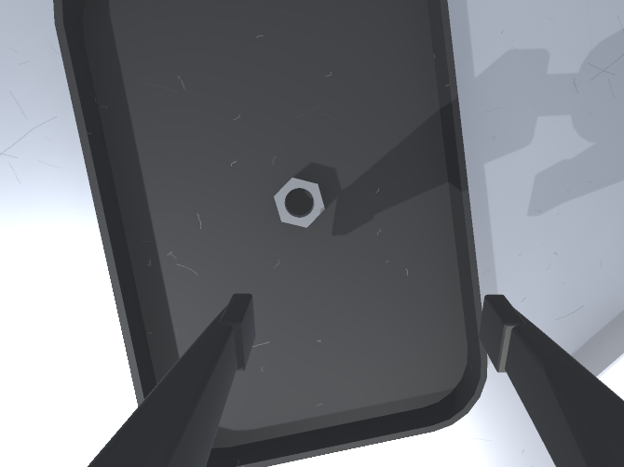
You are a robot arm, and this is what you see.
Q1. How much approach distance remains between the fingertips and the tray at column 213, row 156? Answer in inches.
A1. Approx. 2.2 inches.

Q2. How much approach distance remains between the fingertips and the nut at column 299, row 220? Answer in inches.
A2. Approx. 1.7 inches.

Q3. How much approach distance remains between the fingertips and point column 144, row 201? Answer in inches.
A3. Approx. 1.9 inches.

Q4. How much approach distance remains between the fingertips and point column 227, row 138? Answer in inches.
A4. Approx. 2.3 inches.

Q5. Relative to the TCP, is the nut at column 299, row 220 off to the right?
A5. No

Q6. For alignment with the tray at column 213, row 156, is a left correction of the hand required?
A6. Yes

